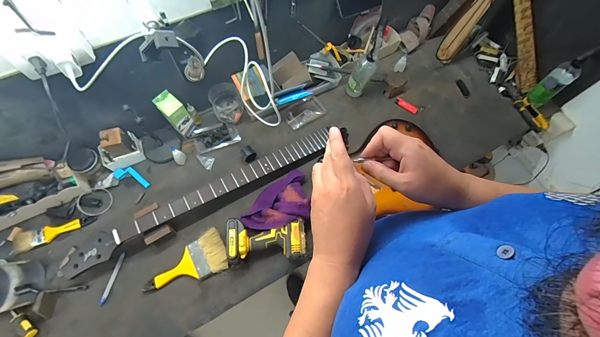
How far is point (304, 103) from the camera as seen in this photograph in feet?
3.150

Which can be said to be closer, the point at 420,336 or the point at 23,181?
the point at 420,336

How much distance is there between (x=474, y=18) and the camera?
36.87 inches

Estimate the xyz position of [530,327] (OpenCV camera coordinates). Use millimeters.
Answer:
(146, 101, 175)

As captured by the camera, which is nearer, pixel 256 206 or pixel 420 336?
pixel 420 336

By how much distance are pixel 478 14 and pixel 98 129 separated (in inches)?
48.93

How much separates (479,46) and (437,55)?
0.202 metres

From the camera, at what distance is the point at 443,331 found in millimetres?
192

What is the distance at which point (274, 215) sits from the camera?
754 mm

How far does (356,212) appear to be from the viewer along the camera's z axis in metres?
0.348

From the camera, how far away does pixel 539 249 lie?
8.63 inches

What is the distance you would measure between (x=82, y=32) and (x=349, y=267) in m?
0.680

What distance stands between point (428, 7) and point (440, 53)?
17.4cm

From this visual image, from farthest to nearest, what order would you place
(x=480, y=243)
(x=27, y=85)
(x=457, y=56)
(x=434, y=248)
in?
(x=457, y=56), (x=27, y=85), (x=434, y=248), (x=480, y=243)

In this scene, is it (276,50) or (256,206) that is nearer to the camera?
(256,206)

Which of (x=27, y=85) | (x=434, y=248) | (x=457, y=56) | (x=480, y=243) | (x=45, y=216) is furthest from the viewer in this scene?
(x=457, y=56)

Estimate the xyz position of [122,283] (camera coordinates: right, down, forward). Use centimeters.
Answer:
(-46.1, 29.8, 71.7)

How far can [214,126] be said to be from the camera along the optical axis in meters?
0.907

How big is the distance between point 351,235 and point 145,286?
2.062 feet

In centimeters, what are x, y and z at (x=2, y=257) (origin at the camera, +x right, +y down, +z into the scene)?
(-80.0, 24.1, 74.3)

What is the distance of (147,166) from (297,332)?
28.64 inches

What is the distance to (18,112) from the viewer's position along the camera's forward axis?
62.5 cm

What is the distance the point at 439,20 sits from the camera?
3.422ft
